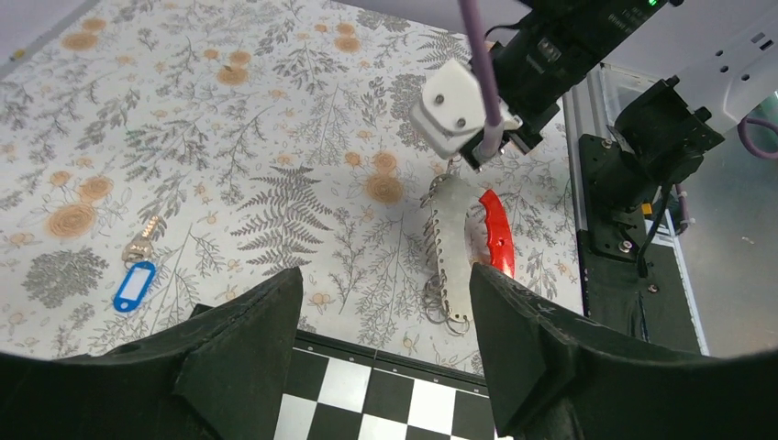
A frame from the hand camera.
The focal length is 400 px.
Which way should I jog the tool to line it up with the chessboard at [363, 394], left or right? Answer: Confirmed: left.
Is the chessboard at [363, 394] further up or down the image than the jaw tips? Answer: The chessboard at [363, 394] is further down in the image.
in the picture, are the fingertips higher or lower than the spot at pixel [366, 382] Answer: In the picture, the fingertips appear higher than the spot at pixel [366, 382].
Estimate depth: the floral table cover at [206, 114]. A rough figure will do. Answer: Depth: 480 mm.
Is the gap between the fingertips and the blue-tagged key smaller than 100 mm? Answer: no
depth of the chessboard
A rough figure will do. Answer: 315 mm or so.
